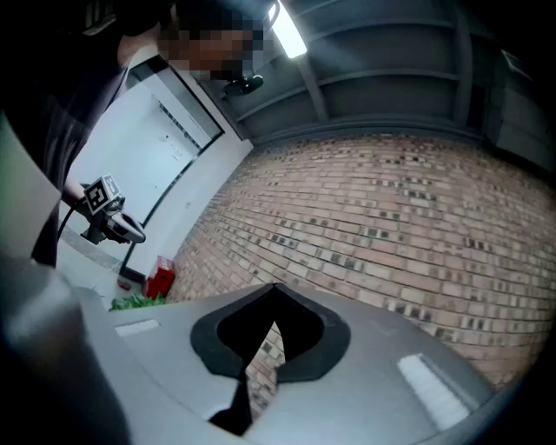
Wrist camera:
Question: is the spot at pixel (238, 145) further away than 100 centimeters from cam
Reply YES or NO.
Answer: YES

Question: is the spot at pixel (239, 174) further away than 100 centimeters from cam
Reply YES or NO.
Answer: YES

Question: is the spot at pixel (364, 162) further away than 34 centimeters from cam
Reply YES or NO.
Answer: YES

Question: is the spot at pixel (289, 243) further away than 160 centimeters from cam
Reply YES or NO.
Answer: NO

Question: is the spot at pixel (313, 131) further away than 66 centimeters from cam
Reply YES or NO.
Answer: YES

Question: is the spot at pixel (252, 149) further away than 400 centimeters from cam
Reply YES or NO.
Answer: NO

